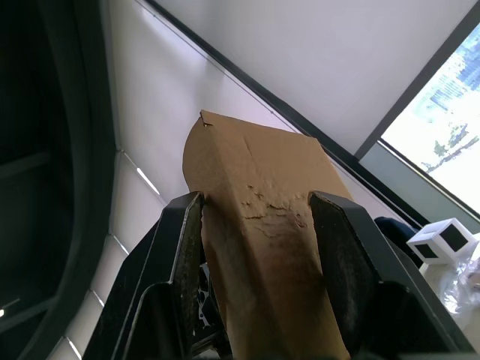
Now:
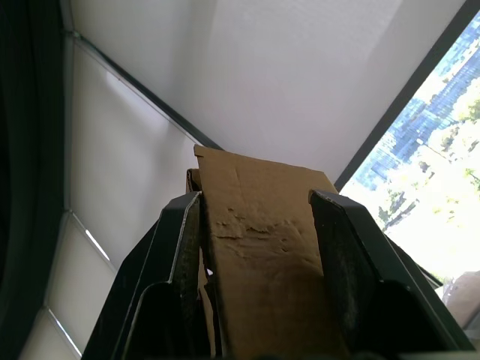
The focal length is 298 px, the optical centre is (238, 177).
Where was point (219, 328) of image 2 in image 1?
on the gripper
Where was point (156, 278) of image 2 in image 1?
on the gripper
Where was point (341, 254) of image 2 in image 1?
on the gripper
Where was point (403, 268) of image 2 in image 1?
on the gripper
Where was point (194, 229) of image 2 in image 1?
on the gripper
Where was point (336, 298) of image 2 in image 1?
on the gripper
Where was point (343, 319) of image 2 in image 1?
on the gripper
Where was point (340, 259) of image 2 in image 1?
on the gripper
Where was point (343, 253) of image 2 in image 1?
on the gripper
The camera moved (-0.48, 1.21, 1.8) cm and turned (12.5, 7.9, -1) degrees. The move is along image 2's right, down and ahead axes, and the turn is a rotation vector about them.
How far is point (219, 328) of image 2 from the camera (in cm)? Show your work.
Same point in image 1: it moves with the camera, so can't triangulate
Estimated depth ≈ 7.8 cm
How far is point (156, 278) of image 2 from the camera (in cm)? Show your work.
Same point in image 1: it moves with the camera, so can't triangulate
Estimated depth ≈ 6.2 cm
